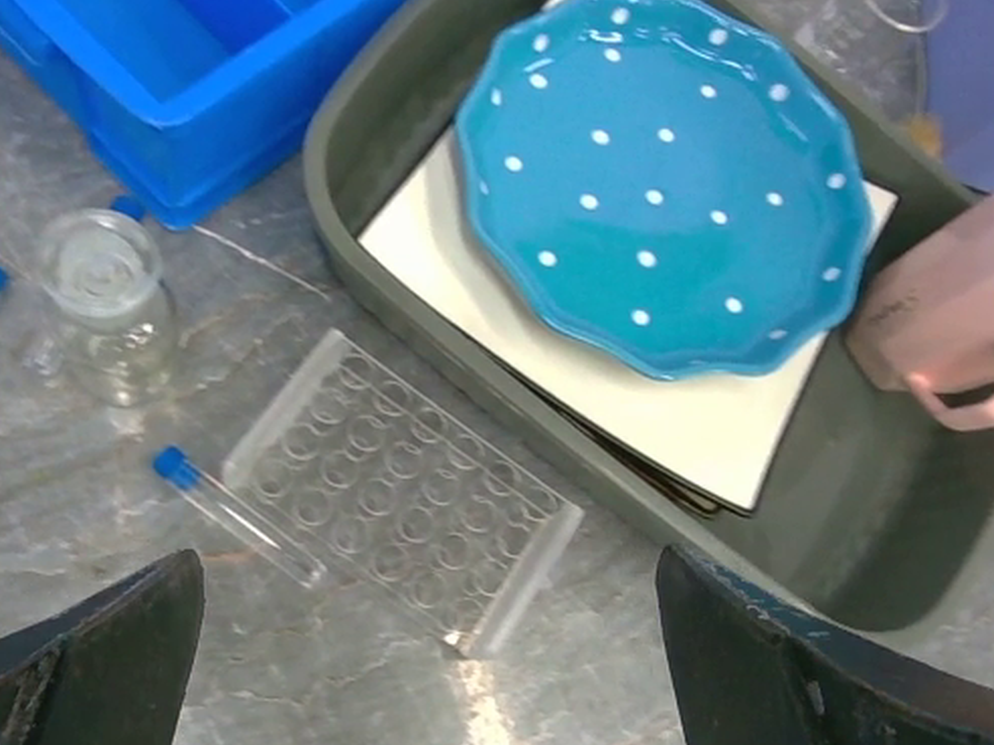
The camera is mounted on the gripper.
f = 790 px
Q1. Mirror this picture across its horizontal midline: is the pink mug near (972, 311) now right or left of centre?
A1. Right

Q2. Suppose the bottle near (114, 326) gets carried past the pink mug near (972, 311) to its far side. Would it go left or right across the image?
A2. Right

